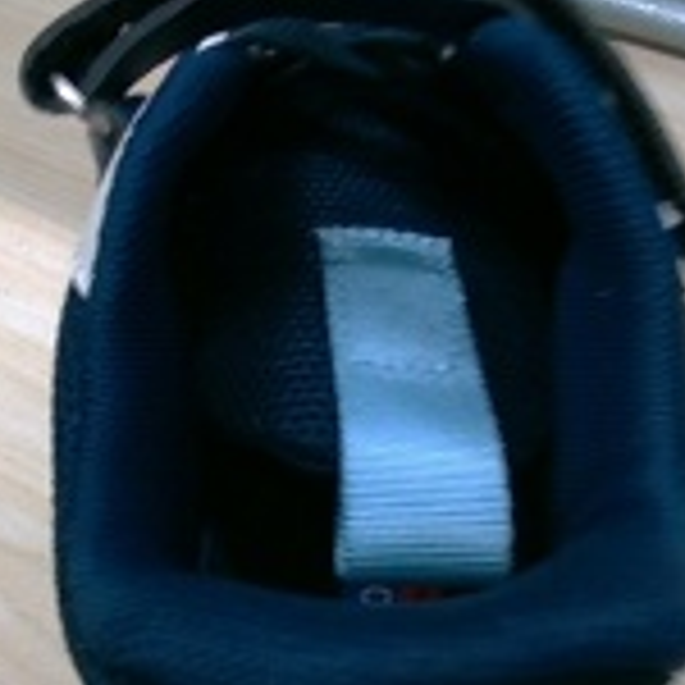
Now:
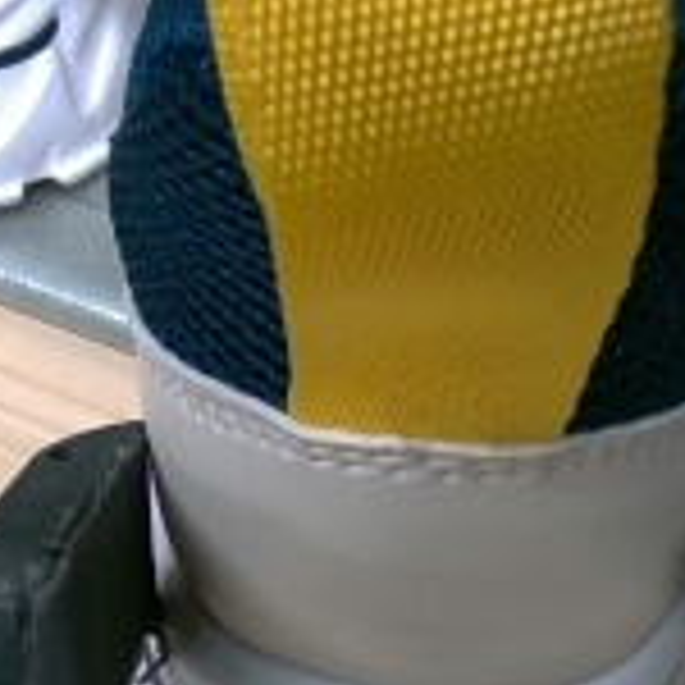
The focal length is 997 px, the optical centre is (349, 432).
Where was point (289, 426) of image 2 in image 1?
out of view
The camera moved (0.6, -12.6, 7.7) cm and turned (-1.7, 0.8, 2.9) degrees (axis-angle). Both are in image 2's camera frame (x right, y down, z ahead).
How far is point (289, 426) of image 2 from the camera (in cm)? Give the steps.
Match in image 1: out of view, so can't triangulate
Estimated depth ≈ 7.4 cm
